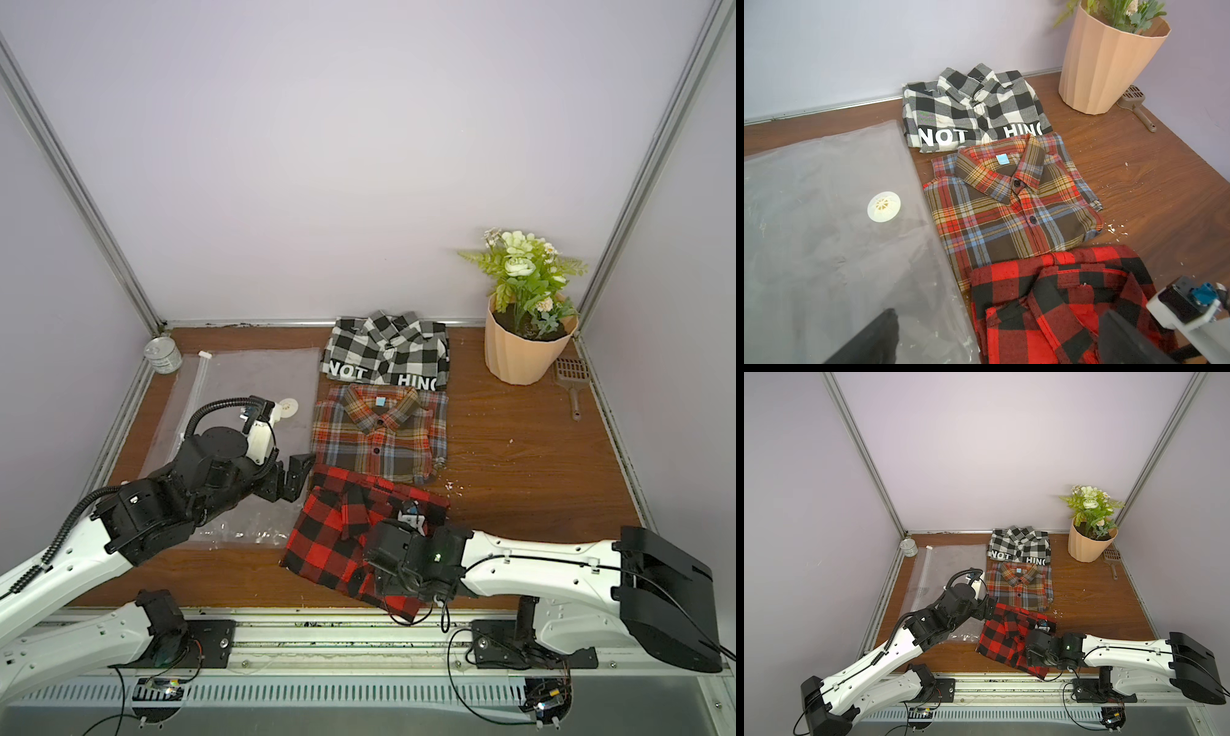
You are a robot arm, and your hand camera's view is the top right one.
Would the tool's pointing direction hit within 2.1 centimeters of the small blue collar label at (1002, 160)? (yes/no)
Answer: No
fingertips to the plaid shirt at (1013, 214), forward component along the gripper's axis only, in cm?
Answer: Approximately 22.6 centimeters
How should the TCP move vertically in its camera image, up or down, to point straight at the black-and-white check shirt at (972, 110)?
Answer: Up
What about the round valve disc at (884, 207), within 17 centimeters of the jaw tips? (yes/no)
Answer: No
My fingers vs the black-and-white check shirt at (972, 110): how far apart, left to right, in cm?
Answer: Left: 5.1 centimeters
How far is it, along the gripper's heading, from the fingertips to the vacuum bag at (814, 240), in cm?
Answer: Approximately 18.5 centimeters
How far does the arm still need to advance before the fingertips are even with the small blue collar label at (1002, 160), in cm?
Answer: Approximately 30.4 centimeters
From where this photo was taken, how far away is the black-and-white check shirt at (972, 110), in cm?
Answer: Approximately 44.7 centimeters
